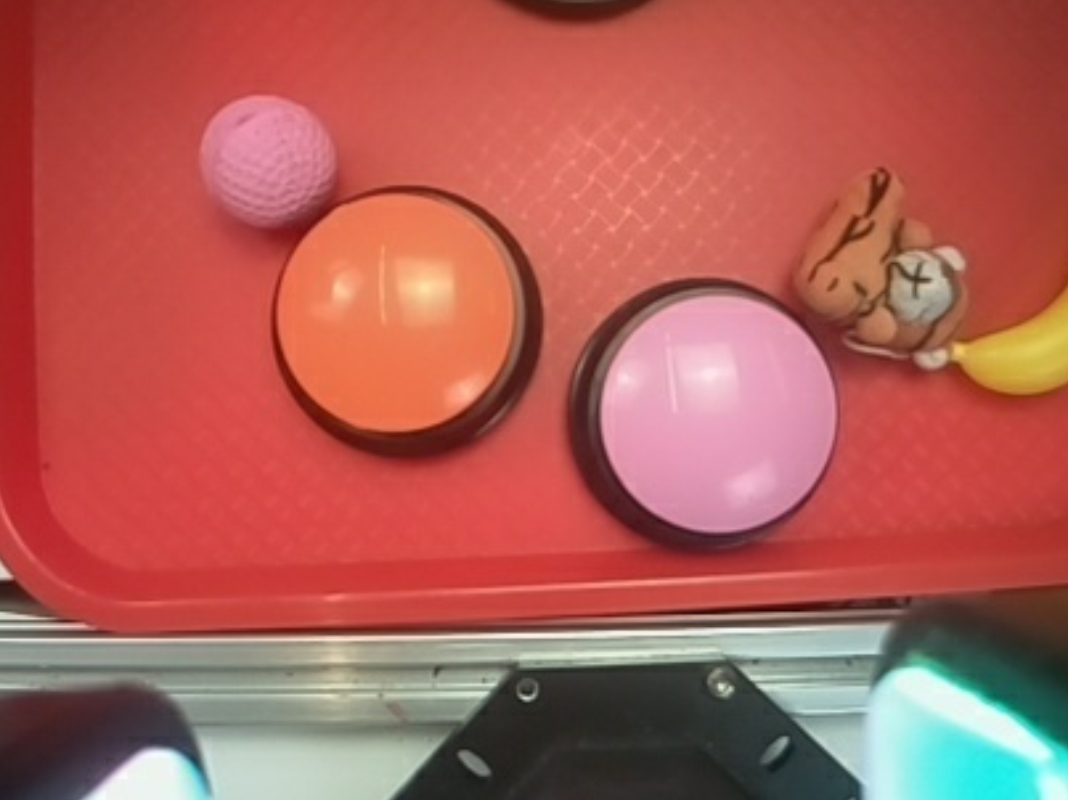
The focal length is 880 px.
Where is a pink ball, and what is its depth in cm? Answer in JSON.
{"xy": [268, 162], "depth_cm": 25.6}
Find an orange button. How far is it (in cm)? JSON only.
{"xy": [404, 313], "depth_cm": 25.9}
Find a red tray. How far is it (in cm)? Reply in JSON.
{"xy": [544, 552], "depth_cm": 28.6}
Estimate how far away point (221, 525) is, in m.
0.29
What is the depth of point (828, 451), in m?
0.26
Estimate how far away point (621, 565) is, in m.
0.28
